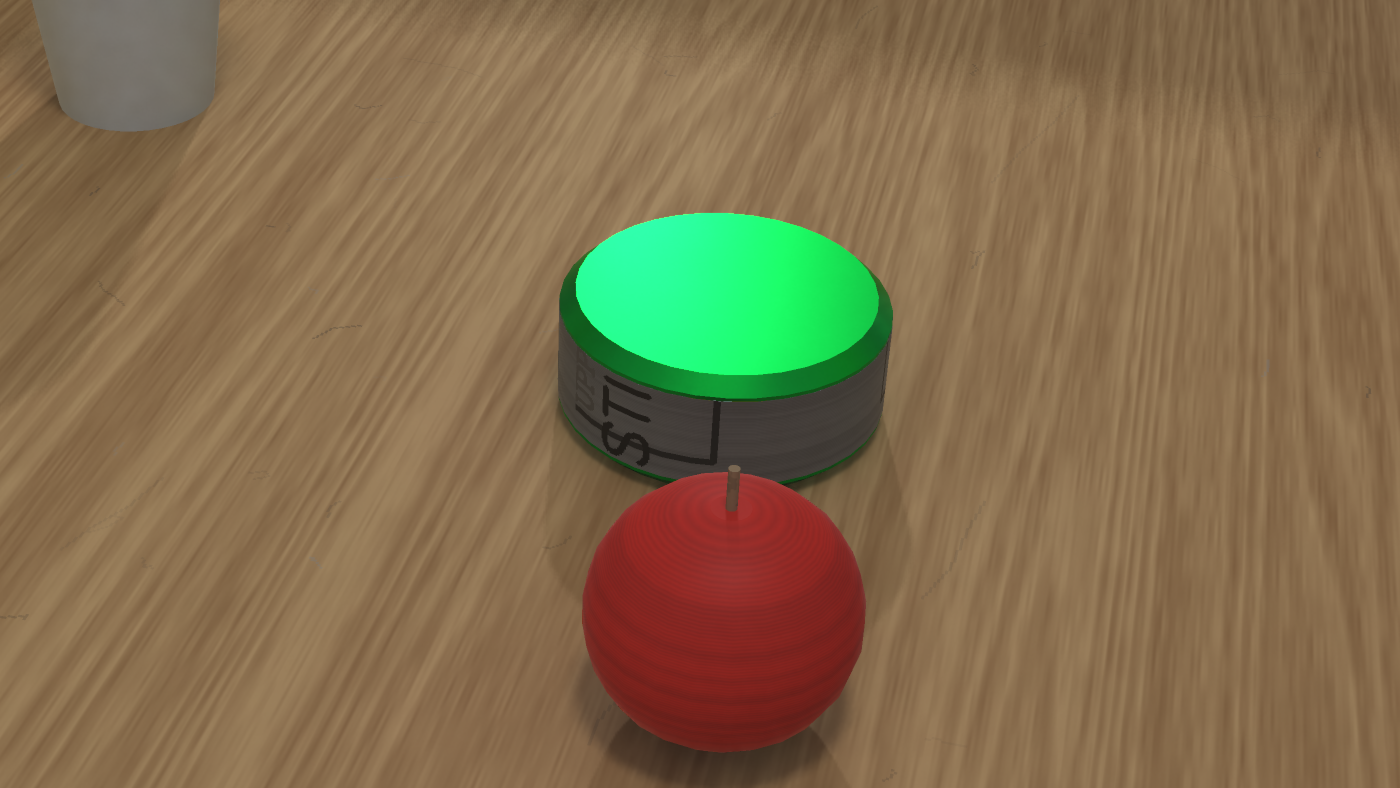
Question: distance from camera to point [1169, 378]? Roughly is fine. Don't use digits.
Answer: sixty-two centimetres

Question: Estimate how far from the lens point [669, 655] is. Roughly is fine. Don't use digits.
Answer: forty-six centimetres

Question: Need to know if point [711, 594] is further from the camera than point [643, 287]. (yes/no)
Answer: no

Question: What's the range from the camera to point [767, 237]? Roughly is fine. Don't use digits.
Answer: sixty centimetres

